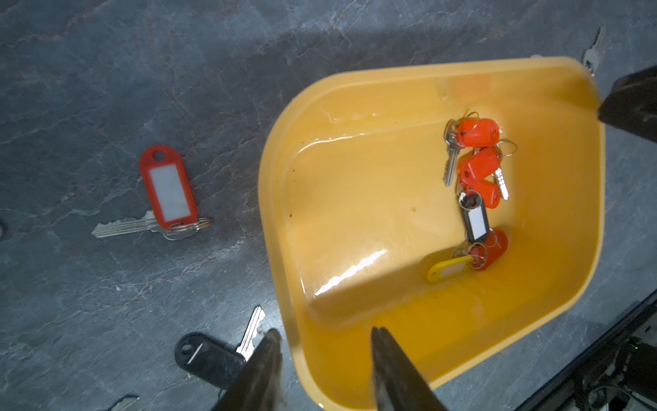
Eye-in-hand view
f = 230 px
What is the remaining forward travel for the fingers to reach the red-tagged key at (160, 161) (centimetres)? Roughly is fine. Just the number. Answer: 7
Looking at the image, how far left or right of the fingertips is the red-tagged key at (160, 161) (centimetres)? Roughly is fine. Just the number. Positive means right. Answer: -10
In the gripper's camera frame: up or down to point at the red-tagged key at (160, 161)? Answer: up
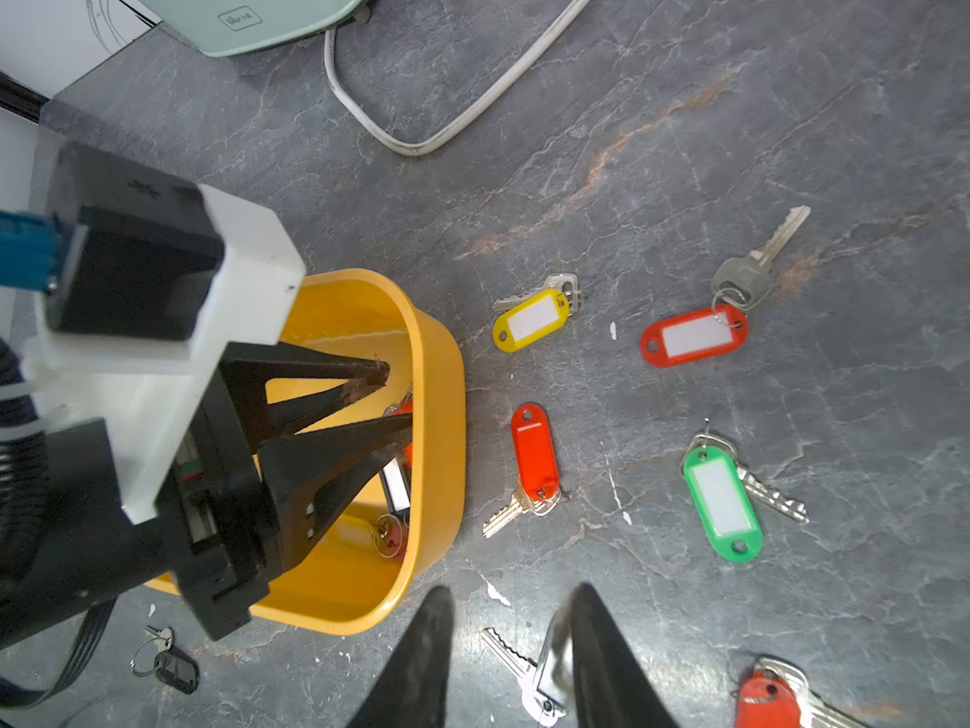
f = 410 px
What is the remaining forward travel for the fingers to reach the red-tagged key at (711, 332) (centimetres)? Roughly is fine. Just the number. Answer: 12
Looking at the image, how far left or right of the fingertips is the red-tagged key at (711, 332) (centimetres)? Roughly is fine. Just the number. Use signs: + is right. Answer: +9
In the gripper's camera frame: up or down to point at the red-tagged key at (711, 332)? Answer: up
